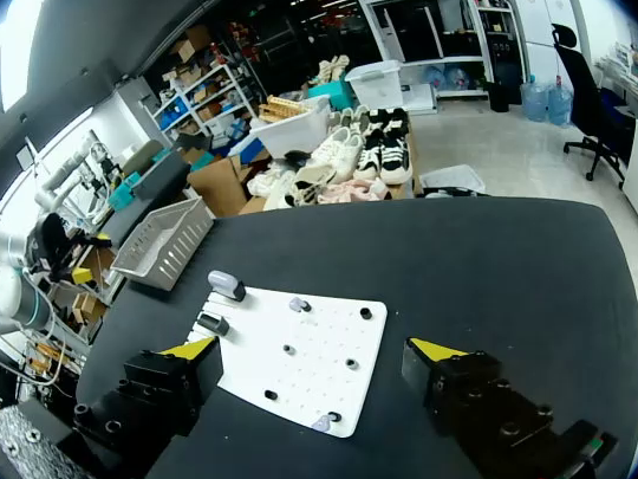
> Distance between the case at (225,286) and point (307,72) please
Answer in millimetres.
3754 millimeters.
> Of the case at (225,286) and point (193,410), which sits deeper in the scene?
The case at (225,286).
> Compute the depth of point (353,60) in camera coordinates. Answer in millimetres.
2763 millimeters.
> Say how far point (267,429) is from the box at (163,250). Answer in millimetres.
422 millimeters.
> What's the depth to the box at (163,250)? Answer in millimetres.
467 millimeters.
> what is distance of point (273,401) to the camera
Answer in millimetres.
238 millimeters.
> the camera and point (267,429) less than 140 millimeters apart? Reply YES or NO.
NO.
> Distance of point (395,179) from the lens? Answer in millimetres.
787 millimeters.
